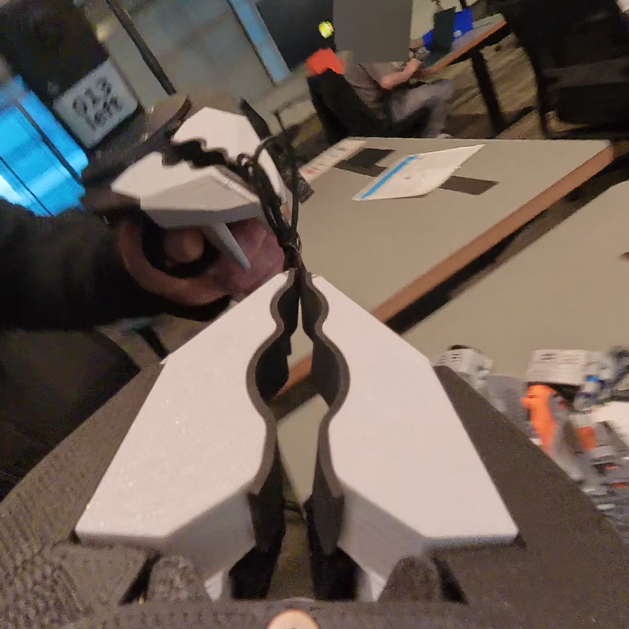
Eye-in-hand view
1. Please report the distance between the lens and the spot at pixel column 249, row 201. No need to be exact. Answer in a sentence.
Looking through the camera, the spot at pixel column 249, row 201 is about 16 cm away.
2. Pick the farther one: the spot at pixel column 353, row 520 or the spot at pixel column 142, row 135. Answer in a sentence.
Measured from the camera, the farther of the spot at pixel column 353, row 520 and the spot at pixel column 142, row 135 is the spot at pixel column 142, row 135.
3. Using depth, how far is the spot at pixel column 67, row 52 from the spot at pixel column 142, row 135? No need to be exact. Answer in a sentence.
Going straight from the spot at pixel column 67, row 52 to the spot at pixel column 142, row 135 covers 5 cm.
4. Estimate the camera's range to the spot at pixel column 87, row 200. No need to be exact. Answer in a sentence.
The depth at the spot at pixel column 87, row 200 is 23 cm.
5. what is distance of the spot at pixel column 389, row 412 to the camera
No need to be exact. Answer in a sentence.
In camera coordinates, the spot at pixel column 389, row 412 has a depth of 8 cm.
